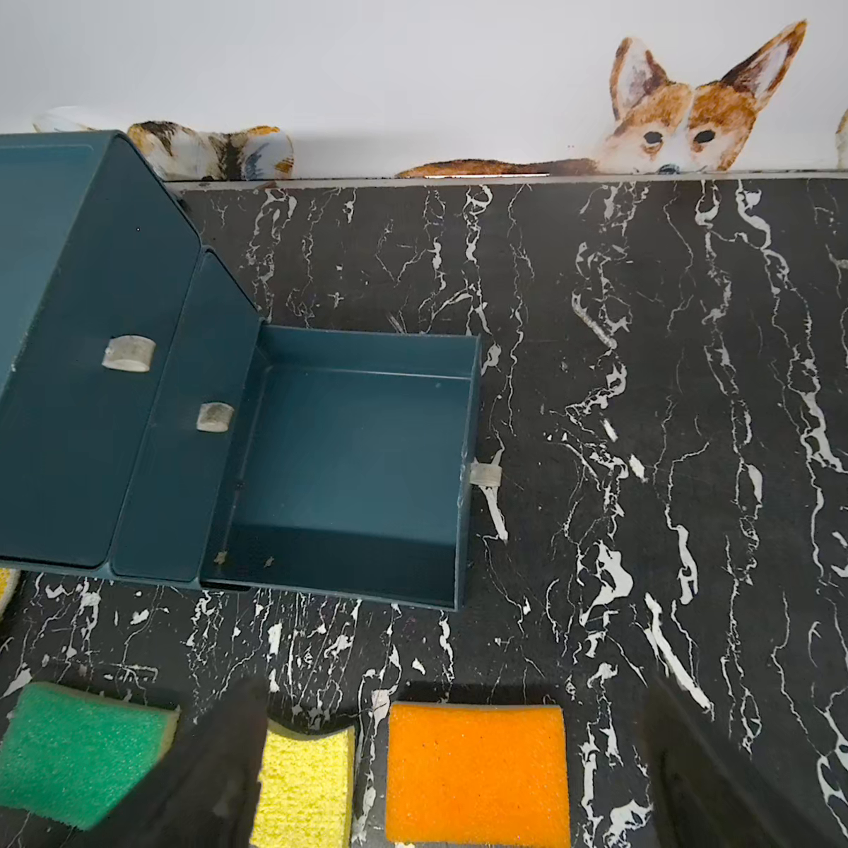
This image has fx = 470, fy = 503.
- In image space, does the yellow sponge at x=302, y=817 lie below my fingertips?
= yes
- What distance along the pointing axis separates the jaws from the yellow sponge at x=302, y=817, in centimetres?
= 10.4
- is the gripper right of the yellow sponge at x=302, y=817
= yes
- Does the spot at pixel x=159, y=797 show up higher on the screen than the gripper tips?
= no
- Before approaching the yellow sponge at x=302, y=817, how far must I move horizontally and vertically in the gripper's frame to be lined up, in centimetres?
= left 9.8, down 25.1
